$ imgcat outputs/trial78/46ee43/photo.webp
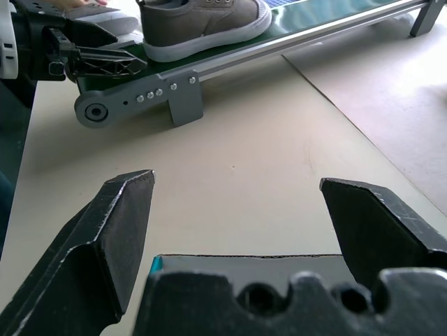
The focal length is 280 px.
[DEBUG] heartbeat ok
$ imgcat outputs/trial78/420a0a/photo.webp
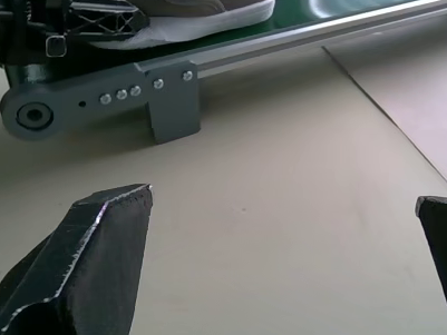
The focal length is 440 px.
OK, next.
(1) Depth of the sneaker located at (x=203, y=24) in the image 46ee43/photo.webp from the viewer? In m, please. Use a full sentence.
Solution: Judging by eye, the sneaker located at (x=203, y=24) in the image 46ee43/photo.webp is 0.273 metres from the camera.
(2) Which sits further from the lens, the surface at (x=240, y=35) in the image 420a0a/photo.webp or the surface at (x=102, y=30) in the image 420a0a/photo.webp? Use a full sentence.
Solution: Comparing the surface at (x=102, y=30) in the image 420a0a/photo.webp with the surface at (x=240, y=35) in the image 420a0a/photo.webp, the object at greater depth is the surface at (x=240, y=35) in the image 420a0a/photo.webp.
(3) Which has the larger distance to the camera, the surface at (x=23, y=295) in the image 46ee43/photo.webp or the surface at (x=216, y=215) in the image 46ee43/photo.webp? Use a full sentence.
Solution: Between the surface at (x=23, y=295) in the image 46ee43/photo.webp and the surface at (x=216, y=215) in the image 46ee43/photo.webp, the more distant from the lens is the surface at (x=216, y=215) in the image 46ee43/photo.webp.
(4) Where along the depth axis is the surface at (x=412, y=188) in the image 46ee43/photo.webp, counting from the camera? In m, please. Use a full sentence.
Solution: The camera's distance to the surface at (x=412, y=188) in the image 46ee43/photo.webp comes out to 0.269 metres.
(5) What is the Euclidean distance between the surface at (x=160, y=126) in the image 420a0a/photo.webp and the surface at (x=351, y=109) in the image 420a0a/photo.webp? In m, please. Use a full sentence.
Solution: The 3D distance between the surface at (x=160, y=126) in the image 420a0a/photo.webp and the surface at (x=351, y=109) in the image 420a0a/photo.webp comes to 0.167 metres.
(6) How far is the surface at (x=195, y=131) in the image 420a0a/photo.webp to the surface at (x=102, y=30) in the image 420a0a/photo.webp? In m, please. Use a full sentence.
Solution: As the crow flies, the surface at (x=195, y=131) in the image 420a0a/photo.webp to the surface at (x=102, y=30) in the image 420a0a/photo.webp is 0.111 metres.
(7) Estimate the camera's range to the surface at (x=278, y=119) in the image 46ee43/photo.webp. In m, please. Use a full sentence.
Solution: Relative to the camera, the surface at (x=278, y=119) in the image 46ee43/photo.webp sits at a depth of 0.351 metres.
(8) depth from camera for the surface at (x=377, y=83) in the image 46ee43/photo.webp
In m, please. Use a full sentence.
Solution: Seen from the camera, the surface at (x=377, y=83) in the image 46ee43/photo.webp lies at a depth of 0.391 metres.
